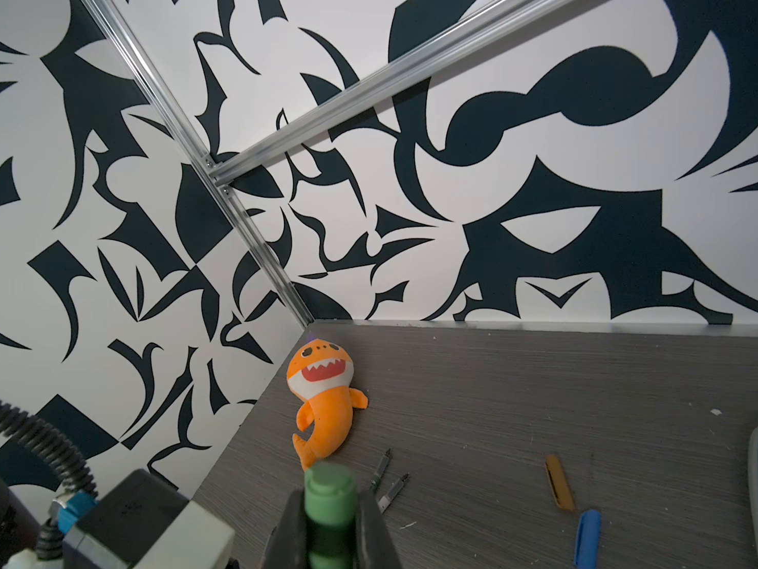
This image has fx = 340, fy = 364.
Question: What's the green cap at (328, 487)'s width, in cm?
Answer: 1.2 cm.

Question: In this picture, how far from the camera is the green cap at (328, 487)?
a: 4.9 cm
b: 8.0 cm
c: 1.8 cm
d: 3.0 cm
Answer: b

